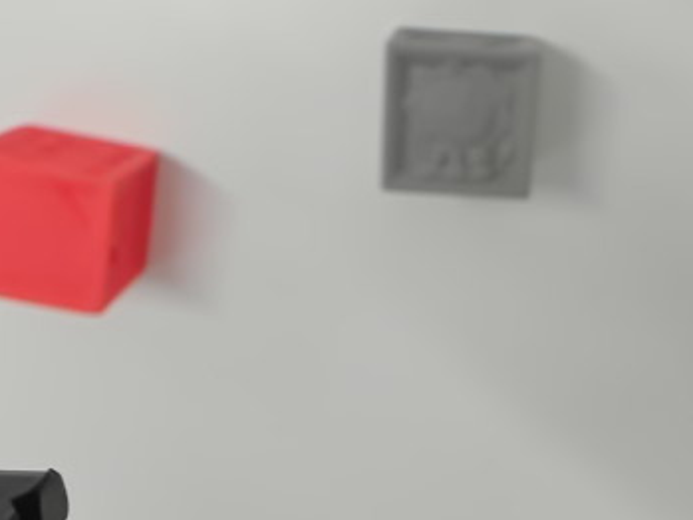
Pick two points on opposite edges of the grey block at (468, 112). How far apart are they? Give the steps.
Real size ≈ 5.3 cm
Edges: (386, 107), (534, 117)
Size in pixels = √((534 − 386)² + (117 − 107)²) = 148 px
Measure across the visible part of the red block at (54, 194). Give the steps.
Real size ≈ 6.9 cm
Edges: (40, 303), (63, 134)
Size in pixels = √((63 − 40)² + (303 − 134)²) = 171 px
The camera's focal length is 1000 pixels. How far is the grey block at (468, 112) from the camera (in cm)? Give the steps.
Distance from the camera = focal length × real size ÷ size in pixels = 1000 × 5.3 ÷ 148 = 35.8 cm
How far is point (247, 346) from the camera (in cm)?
43.4
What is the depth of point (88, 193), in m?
0.364
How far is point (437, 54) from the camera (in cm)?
35.0
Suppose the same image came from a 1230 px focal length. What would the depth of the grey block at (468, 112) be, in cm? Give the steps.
Distance from the camera = focal length × real size ÷ size in pixels = 1230 × 5.3 ÷ 148 = 44.0 cm
